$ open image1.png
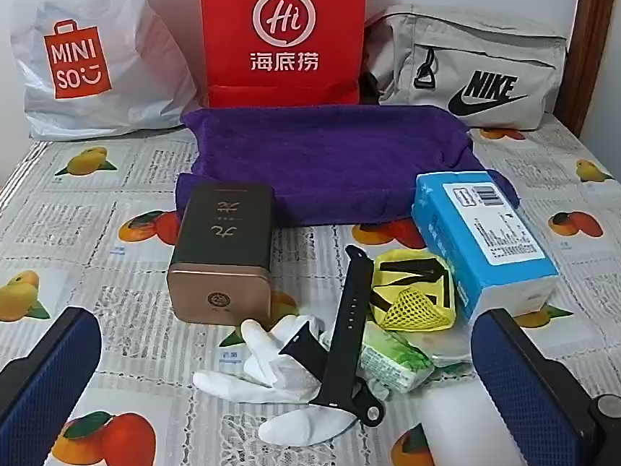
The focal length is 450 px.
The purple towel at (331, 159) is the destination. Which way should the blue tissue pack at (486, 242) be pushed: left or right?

Left.

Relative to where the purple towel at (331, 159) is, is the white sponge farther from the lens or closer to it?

Closer.

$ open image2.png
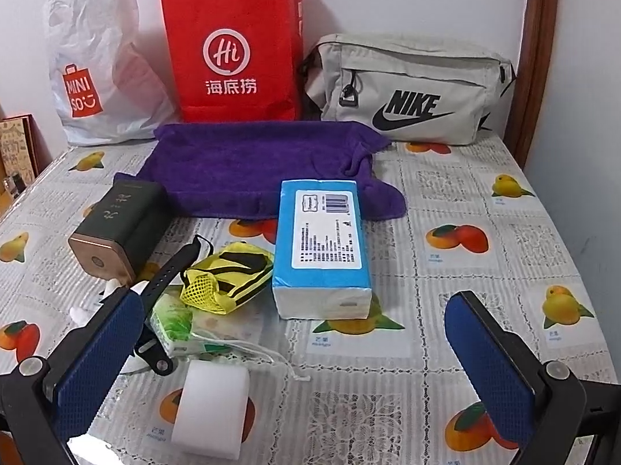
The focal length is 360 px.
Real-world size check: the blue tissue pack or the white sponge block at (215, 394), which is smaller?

The white sponge block.

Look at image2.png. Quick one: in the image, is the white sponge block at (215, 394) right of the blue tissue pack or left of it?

Left.

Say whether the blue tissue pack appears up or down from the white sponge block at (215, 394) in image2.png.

Up.

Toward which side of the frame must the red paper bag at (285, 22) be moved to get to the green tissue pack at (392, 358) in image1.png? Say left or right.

Right.

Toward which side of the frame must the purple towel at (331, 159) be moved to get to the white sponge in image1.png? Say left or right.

Right.

